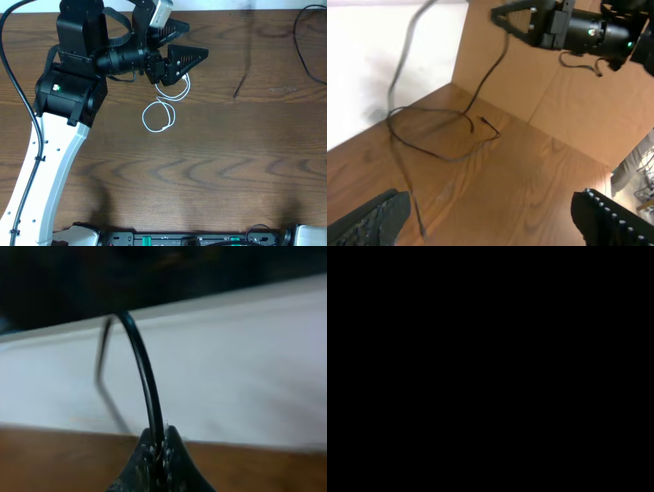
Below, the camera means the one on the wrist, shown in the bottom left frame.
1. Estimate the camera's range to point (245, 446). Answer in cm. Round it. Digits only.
57
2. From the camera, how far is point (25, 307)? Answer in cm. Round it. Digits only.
91
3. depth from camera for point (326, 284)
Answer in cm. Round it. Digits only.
33
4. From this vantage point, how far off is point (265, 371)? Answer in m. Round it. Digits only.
0.42
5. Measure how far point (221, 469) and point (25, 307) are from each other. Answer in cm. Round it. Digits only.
95
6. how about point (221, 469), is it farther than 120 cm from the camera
no
